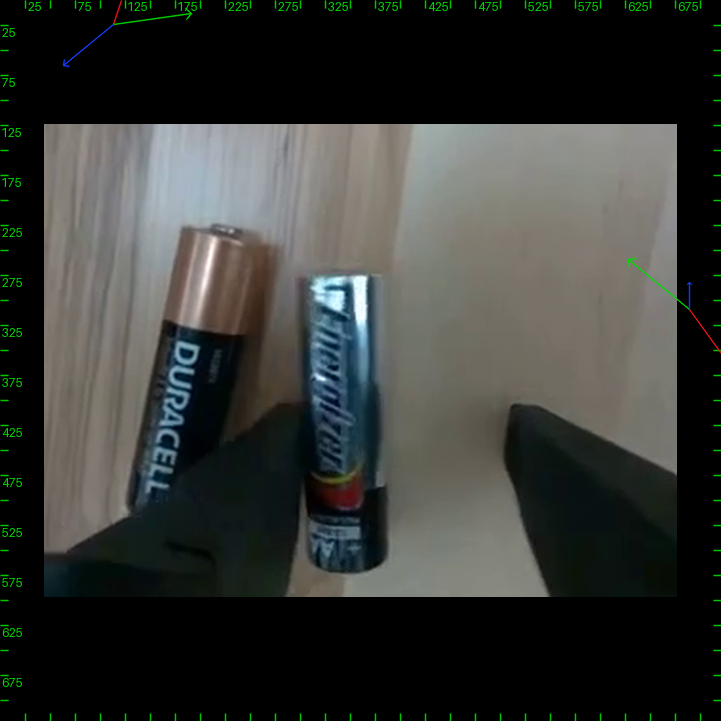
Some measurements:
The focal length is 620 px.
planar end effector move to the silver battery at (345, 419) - Left by 10 millimeters, up by 11 millimeters.
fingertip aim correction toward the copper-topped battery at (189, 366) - Left by 34 millimeters, up by 19 millimeters.
